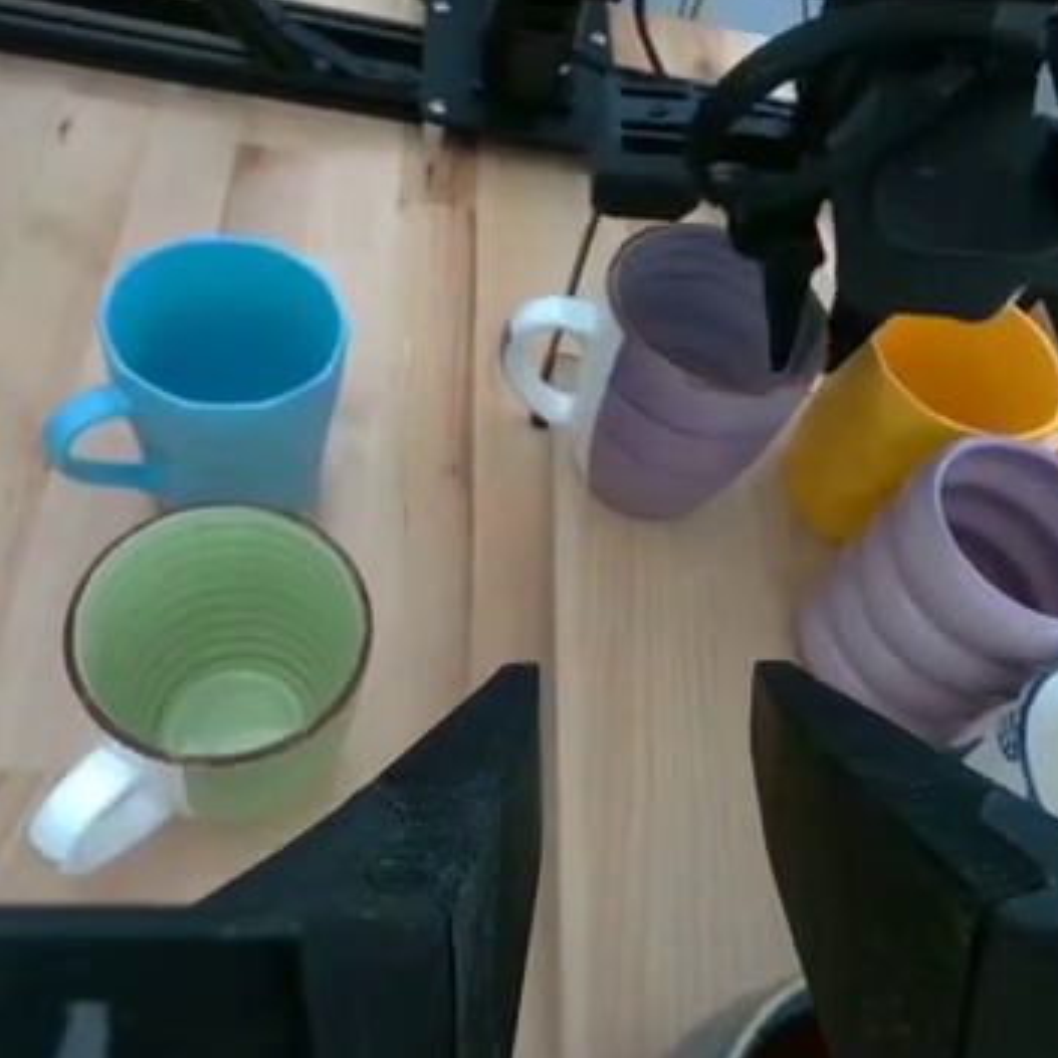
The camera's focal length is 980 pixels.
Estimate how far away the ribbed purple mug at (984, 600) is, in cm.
32.1
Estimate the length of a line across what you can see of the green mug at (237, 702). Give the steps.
Physical span ≈ 7.9 cm
Edges: (72, 674), (348, 722)
Span in pixels = √((348 − 72)² + (722 − 674)²) = 280 px
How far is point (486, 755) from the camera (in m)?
0.080
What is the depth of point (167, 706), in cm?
36.6
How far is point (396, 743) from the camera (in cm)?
39.5
